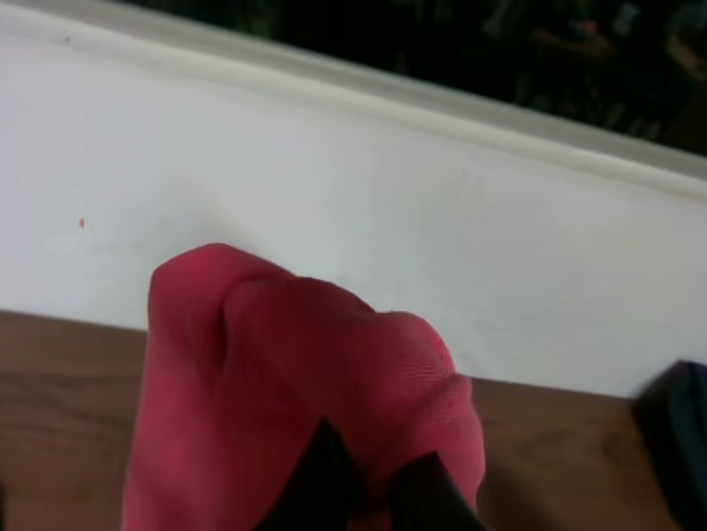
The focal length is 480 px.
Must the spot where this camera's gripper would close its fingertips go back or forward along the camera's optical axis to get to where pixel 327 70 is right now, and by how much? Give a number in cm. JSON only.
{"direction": "forward", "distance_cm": 30.8}

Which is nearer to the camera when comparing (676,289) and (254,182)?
(254,182)

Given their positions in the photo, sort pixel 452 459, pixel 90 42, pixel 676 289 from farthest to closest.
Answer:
pixel 676 289
pixel 90 42
pixel 452 459

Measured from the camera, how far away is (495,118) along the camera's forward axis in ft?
1.408

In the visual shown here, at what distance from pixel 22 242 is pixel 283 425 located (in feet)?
1.773

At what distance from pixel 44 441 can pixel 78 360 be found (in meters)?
0.099

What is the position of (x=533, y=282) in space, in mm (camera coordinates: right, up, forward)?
(213, -20, 556)

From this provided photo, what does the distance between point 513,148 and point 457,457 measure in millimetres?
404

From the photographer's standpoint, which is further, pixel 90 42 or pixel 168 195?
pixel 168 195

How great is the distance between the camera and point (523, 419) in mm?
672

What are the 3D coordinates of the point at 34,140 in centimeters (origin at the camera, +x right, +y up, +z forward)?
(-28.2, 11.0, 43.0)

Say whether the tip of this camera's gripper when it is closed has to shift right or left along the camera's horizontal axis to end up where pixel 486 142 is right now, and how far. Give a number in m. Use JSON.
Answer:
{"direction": "right", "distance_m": 0.119}

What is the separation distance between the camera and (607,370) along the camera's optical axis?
688 mm

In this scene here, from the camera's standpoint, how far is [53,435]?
50.7cm

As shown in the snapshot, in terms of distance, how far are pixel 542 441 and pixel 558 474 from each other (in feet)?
0.148

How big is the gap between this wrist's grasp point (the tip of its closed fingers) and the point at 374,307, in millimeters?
491

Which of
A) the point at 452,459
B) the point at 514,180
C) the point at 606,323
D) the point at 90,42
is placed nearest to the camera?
the point at 452,459

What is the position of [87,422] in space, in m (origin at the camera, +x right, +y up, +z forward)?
(-0.288, -0.170, 0.525)

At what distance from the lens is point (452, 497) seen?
61mm

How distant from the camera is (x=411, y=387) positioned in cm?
8.1

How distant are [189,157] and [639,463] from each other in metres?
0.716

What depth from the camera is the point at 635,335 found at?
62.7cm

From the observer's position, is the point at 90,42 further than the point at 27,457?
No

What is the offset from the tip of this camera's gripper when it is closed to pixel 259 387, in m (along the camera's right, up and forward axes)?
(-0.023, 0.008, 0.009)

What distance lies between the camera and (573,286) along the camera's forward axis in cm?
56.0

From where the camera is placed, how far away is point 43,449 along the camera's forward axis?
49.6cm

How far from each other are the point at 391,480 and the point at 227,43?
1.302ft
